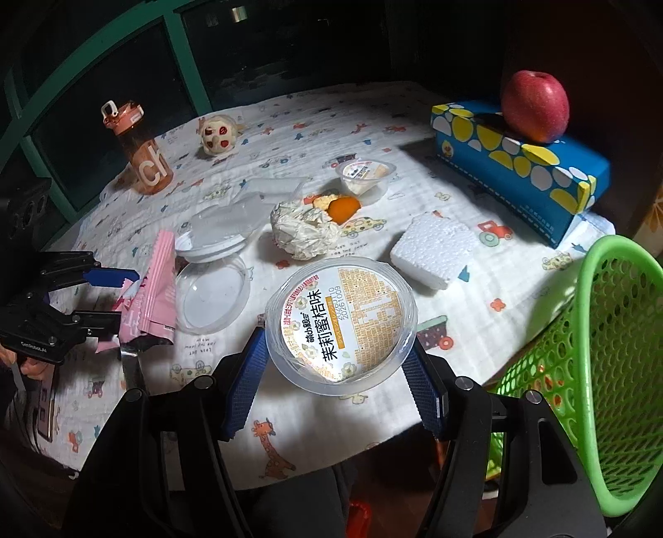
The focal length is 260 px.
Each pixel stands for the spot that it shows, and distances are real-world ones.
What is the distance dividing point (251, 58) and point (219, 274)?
2.042ft

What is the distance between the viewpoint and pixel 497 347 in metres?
0.159

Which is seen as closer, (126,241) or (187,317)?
(187,317)

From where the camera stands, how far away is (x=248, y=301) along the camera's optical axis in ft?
0.762

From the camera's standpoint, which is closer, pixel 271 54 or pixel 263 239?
pixel 263 239

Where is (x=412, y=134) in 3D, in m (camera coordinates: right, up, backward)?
(0.138, 0.234, -0.392)

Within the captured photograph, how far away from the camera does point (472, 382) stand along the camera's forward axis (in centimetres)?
7.4

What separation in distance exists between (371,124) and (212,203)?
0.325m

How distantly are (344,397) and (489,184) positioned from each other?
0.284m

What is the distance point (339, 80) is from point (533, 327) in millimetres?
780

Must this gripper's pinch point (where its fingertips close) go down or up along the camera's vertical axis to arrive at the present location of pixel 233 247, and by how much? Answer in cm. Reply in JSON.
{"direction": "up", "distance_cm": 5.6}

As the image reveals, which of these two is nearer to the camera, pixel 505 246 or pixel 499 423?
pixel 499 423

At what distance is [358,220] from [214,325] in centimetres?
18.5

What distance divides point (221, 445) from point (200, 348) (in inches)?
3.70

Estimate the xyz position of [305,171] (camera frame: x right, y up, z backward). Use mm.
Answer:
(-43, 143, -360)

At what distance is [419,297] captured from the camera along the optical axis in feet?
0.663

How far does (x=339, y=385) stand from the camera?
9.7 centimetres

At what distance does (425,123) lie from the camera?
41.9cm

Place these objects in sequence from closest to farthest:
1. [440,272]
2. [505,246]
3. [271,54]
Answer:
[440,272], [505,246], [271,54]

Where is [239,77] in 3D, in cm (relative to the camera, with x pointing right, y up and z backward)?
(-25.7, 52.0, -52.0)

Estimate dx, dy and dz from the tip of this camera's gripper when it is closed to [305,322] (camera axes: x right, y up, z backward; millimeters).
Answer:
(-15, 10, 11)

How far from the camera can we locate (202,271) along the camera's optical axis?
0.879 ft

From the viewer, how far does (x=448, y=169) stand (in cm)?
31.2

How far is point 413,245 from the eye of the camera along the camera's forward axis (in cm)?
20.6

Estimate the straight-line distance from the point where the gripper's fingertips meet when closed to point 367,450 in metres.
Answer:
0.087

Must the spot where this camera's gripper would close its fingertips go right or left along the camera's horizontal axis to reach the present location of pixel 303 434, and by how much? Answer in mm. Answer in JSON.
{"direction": "left", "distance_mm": 22}

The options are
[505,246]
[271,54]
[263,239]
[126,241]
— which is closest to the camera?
[505,246]
